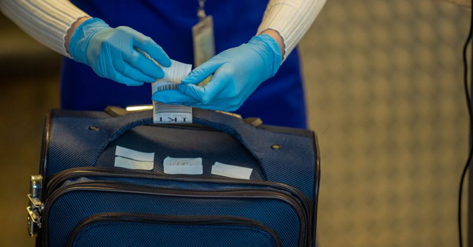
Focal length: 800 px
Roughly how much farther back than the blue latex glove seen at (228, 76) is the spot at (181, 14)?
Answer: ~0.206 m
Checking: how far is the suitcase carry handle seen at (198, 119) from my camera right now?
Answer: ~1.105 m
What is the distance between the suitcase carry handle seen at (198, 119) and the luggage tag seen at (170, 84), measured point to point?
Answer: ~0.080 m
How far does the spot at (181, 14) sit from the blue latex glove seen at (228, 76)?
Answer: ~0.246 m
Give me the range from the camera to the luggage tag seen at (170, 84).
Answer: ~1.050 m
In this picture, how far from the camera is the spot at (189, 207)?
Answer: ~1.049 m
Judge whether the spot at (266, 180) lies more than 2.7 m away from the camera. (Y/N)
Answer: N
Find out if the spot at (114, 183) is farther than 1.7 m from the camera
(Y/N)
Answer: N
